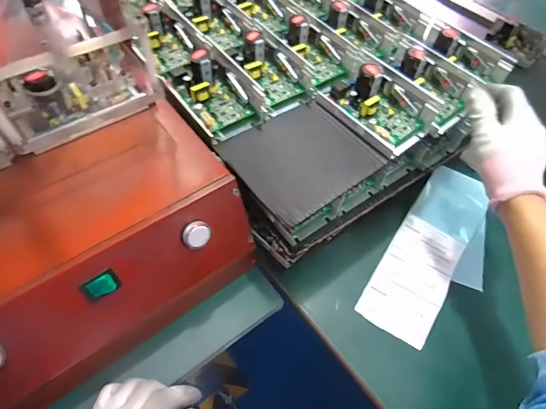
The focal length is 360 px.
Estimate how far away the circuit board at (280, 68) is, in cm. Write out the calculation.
Opposite edges: (237, 19), (292, 99)
Real size ≈ 13.1 cm
Size in the image = √((292 - 237)² + (99 - 19)²) = 97 px
Depth = focal length × real size / size in the image = 360 × 13.1 / 97 = 48.6 cm
